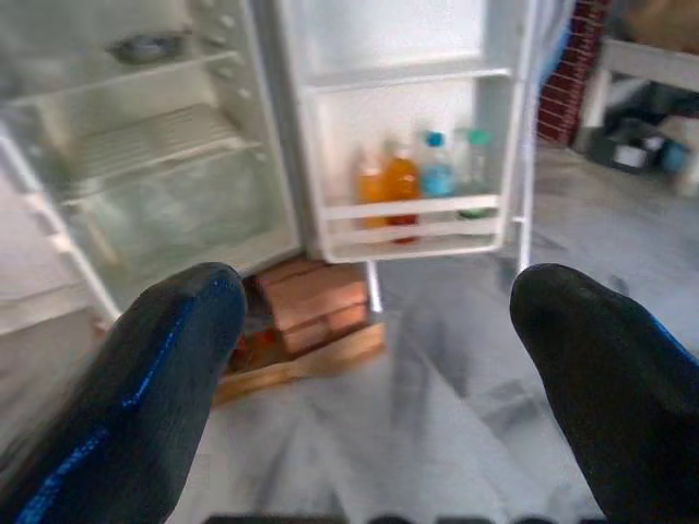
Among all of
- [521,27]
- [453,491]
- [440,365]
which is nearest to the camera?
[521,27]

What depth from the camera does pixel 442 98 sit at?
2.387 ft

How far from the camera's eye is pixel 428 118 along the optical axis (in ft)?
2.455

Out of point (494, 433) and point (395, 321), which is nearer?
point (494, 433)

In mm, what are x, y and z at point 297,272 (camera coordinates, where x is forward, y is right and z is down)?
(954, -113, 23)

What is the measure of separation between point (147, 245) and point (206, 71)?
39.7 cm

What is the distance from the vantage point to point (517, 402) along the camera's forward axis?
0.873 meters

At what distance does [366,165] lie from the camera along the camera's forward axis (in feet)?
2.548

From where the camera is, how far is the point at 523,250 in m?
1.078

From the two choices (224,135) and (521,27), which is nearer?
(521,27)

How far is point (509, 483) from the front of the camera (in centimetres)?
76.2

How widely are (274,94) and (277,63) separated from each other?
64 mm

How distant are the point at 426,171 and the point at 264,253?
1.267 ft

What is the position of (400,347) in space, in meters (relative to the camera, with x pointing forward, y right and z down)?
(0.995, 0.112, 0.193)

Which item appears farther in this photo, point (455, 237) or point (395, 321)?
point (395, 321)

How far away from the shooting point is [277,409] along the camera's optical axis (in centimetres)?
90.6

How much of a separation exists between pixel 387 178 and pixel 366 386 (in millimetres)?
435

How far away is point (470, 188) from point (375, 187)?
16.8cm

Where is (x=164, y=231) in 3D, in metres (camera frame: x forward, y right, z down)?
(0.894, -0.375, -0.060)

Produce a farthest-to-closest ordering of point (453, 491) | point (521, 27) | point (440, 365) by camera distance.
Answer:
point (440, 365), point (453, 491), point (521, 27)

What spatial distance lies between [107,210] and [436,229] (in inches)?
24.14

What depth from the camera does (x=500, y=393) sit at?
2.917ft

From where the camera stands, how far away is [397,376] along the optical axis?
0.940 metres
